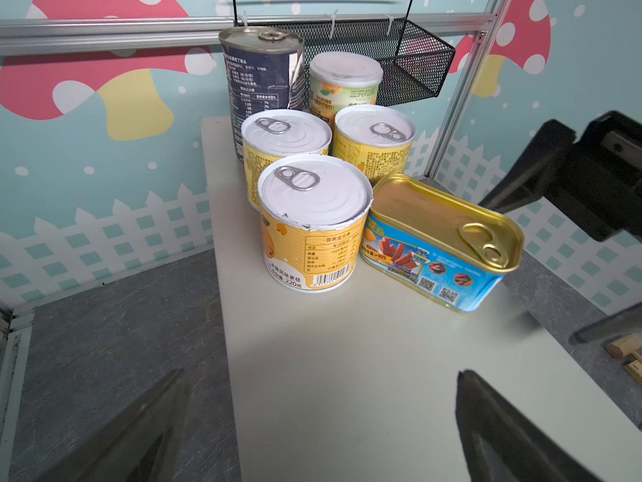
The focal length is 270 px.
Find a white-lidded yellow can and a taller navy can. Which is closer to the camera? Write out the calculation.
White-lidded yellow can: at (374, 131), depth: about 24.1 cm
Taller navy can: at (261, 51), depth: about 21.7 cm
Comparison: 21.7 < 24.1
Answer: taller navy can
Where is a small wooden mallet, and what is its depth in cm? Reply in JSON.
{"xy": [625, 347], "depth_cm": 55.5}
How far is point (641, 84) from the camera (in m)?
0.521
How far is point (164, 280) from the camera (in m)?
0.596
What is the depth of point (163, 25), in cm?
39.3
